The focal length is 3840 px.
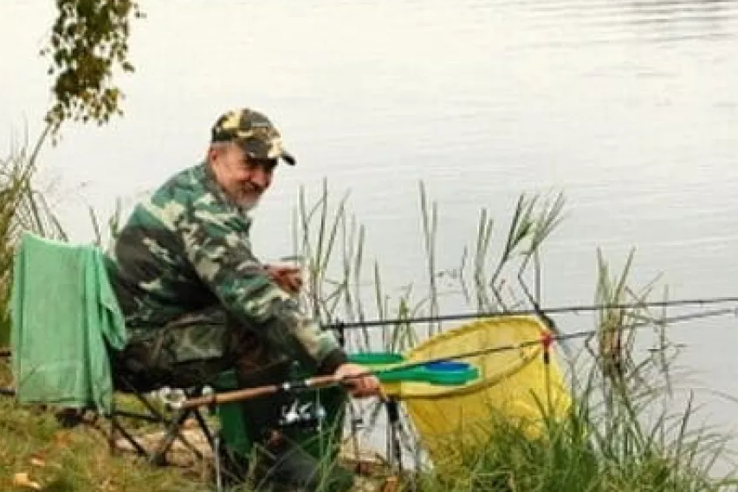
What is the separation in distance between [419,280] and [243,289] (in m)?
8.79

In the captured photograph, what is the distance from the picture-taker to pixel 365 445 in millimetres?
16391

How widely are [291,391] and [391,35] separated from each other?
2536cm

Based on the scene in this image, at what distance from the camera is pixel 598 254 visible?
843 inches

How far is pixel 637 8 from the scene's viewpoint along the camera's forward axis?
39.0 m

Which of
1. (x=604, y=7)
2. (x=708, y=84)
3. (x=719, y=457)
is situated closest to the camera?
(x=719, y=457)

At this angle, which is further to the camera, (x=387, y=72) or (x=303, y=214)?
(x=387, y=72)

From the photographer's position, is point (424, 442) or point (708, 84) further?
point (708, 84)

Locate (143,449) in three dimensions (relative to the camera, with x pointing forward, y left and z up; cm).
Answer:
(1304, 77, -69)

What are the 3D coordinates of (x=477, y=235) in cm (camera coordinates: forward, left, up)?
(2290, -65, 6)

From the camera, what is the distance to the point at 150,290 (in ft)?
41.9

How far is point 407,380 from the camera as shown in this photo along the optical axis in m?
13.3

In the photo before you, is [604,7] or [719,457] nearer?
[719,457]

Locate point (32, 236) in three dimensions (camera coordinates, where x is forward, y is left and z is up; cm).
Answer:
(1290, 113, 3)

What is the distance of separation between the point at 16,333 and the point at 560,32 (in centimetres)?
2404

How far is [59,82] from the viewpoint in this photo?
16.9 meters

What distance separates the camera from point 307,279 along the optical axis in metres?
19.3

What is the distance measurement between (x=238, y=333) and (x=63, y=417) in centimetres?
91

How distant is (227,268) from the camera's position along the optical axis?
1233cm

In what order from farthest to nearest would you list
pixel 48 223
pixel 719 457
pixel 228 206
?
1. pixel 48 223
2. pixel 719 457
3. pixel 228 206

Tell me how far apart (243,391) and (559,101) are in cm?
1844

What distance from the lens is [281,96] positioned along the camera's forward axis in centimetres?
3202

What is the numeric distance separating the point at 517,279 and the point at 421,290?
0.80m
